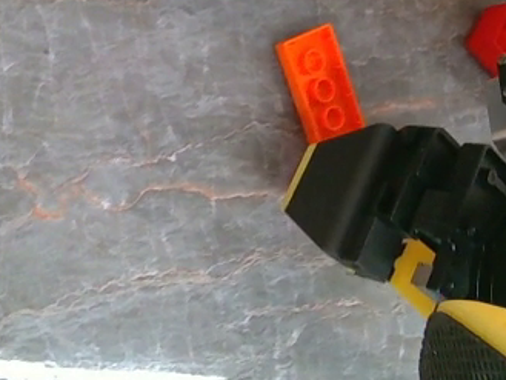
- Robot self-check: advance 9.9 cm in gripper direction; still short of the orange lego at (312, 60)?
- Yes
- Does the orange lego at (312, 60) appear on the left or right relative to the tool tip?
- Right
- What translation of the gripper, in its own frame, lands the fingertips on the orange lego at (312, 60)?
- Right 7.2 cm, down 4.6 cm, forward 22.8 cm
